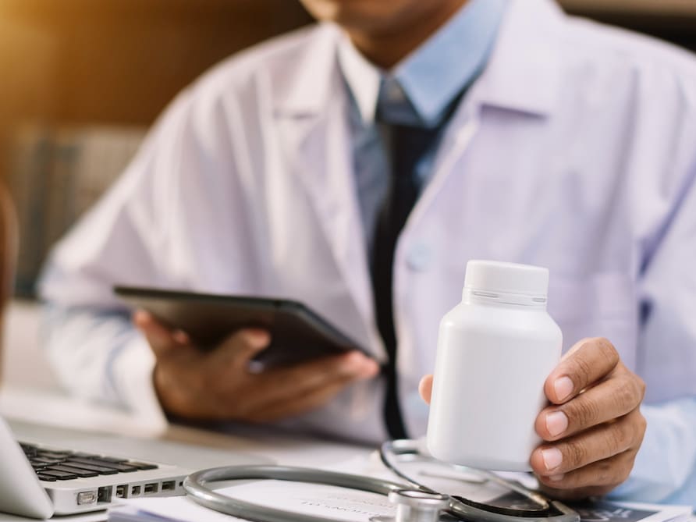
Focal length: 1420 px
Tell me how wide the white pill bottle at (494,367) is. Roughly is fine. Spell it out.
six centimetres

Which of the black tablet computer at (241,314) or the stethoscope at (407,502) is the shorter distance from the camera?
the stethoscope

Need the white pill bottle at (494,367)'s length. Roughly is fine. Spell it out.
ten centimetres

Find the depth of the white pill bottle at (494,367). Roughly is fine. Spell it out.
seventy-one centimetres

